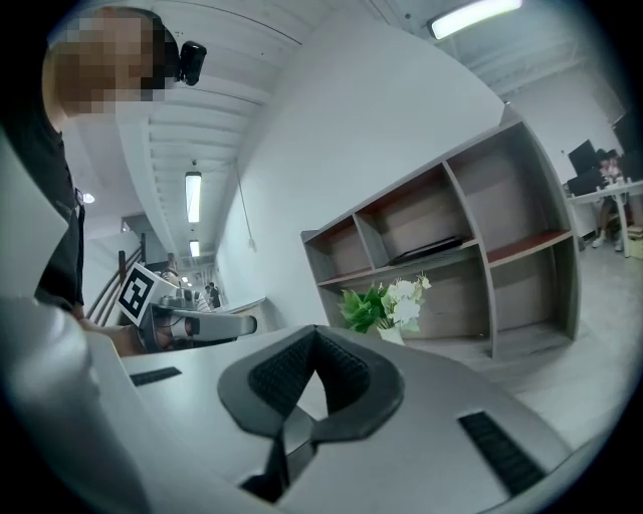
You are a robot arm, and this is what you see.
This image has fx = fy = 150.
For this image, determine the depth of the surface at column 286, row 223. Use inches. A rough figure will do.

41 inches

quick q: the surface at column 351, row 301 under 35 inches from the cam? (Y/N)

Y

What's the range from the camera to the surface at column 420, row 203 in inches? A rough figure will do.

18 inches

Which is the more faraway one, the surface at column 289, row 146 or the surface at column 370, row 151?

the surface at column 289, row 146

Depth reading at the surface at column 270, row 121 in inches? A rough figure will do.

41 inches

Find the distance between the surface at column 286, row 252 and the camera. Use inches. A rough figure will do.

44 inches

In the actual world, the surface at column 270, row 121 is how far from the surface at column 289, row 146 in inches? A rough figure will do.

19 inches

